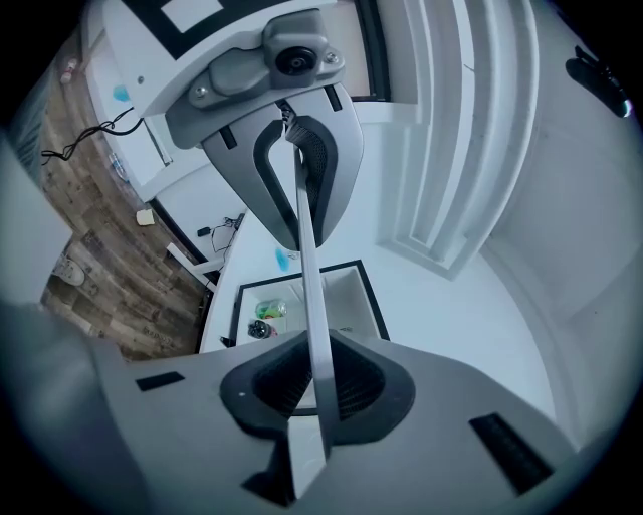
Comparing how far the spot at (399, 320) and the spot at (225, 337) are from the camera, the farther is the spot at (399, 320).
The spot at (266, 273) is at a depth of 76.1 cm.
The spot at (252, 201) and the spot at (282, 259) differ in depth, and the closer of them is the spot at (252, 201).
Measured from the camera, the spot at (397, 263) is 104.3 cm away.
